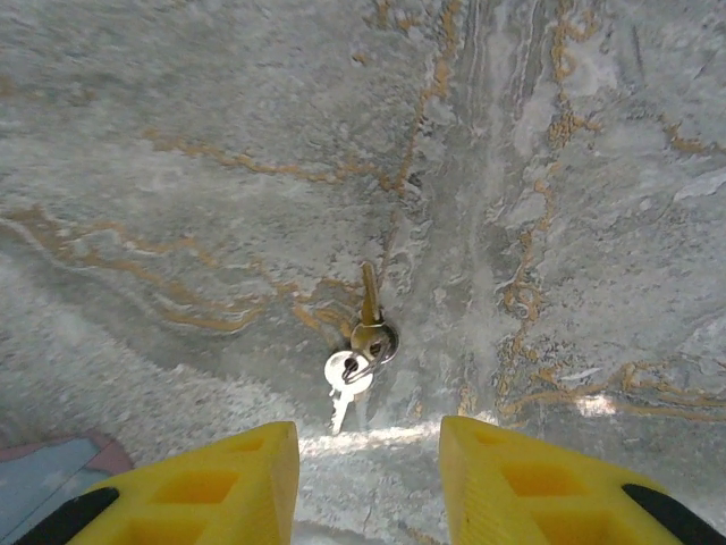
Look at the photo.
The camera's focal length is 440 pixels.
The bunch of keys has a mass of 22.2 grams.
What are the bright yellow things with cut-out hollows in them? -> They look like the two fingers of the gripper.
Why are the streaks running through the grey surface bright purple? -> They're tan or orange-brown, not purple.
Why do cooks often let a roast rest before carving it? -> Resting helps the meat hold on to its juices when it is cut.
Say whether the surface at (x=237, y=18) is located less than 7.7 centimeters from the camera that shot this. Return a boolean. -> false
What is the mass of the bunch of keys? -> 22.2 grams
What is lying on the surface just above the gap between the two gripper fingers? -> Two keys on a ring
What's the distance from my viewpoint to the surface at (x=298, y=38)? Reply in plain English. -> The distance between the lens and the surface at (x=298, y=38) is 11.0 centimeters.
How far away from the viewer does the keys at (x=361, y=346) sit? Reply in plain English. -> From the lens, the keys at (x=361, y=346) is about 13.0 centimeters away.
